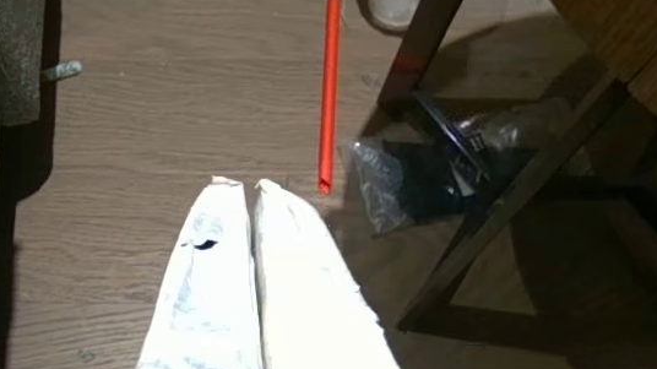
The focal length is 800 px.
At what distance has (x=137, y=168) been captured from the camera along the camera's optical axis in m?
0.776

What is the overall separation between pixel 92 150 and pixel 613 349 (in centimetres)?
52.7

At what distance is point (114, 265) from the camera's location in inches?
28.77

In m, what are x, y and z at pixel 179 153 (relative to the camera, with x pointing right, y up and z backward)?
(-0.151, 0.031, -0.790)

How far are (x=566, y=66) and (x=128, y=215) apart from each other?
19.42 inches

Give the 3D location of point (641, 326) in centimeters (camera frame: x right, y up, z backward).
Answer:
(28.2, -13.4, -79.1)

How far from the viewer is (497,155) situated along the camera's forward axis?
32.39 inches

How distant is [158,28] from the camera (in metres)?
0.849

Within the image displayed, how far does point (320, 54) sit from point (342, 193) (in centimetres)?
16.1

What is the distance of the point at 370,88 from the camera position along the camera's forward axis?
0.856m

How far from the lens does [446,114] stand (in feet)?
2.823

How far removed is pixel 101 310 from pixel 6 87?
0.234 metres

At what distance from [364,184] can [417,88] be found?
102 millimetres

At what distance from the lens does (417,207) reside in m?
0.796

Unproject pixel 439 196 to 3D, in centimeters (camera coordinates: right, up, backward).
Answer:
(10.2, -1.3, -80.5)

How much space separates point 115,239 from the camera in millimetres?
741

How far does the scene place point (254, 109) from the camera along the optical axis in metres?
0.824

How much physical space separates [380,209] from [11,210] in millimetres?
359
